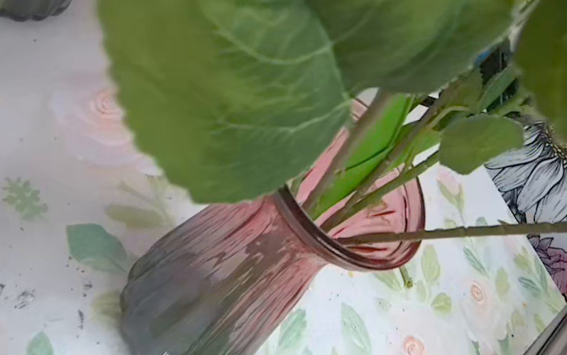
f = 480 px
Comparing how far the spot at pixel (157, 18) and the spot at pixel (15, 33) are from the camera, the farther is the spot at pixel (15, 33).
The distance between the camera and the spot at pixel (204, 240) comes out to 11 inches.
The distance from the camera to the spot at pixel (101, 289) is 14 inches.
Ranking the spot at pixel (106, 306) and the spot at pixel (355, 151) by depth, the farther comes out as the spot at pixel (106, 306).
